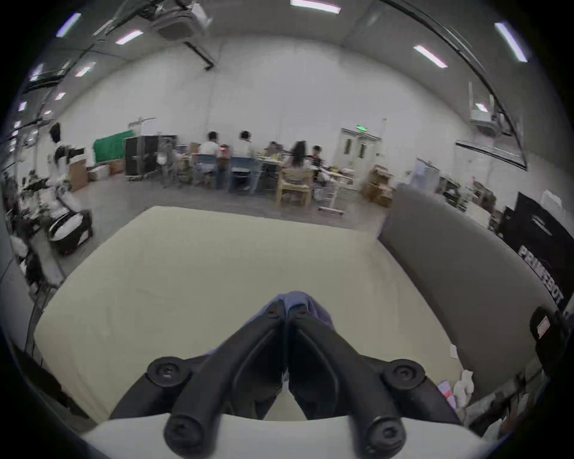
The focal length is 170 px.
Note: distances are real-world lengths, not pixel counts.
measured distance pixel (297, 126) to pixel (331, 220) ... 3802 millimeters
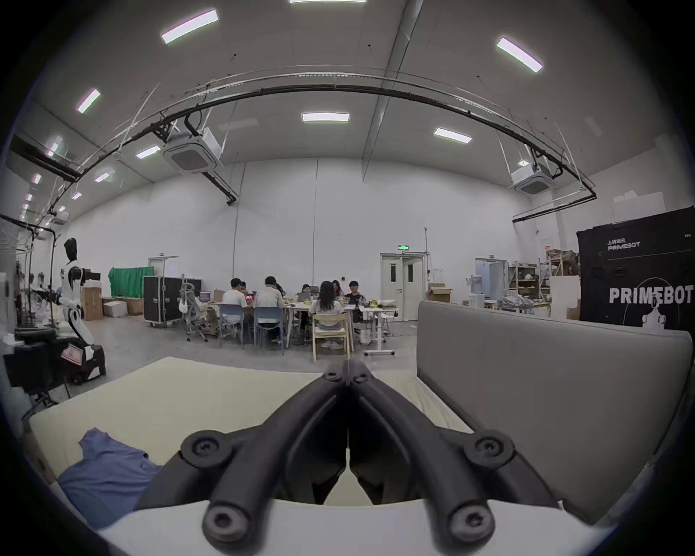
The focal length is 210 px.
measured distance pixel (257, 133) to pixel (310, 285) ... 4803 millimeters
